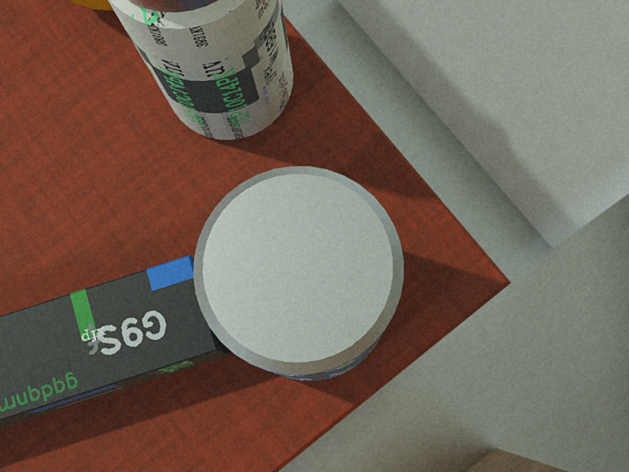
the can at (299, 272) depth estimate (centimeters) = 29.0
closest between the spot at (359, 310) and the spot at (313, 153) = spot at (359, 310)
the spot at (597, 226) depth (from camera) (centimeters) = 105.6
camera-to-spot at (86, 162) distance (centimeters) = 41.5
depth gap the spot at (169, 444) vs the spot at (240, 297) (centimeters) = 9.9
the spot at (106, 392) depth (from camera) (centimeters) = 38.4
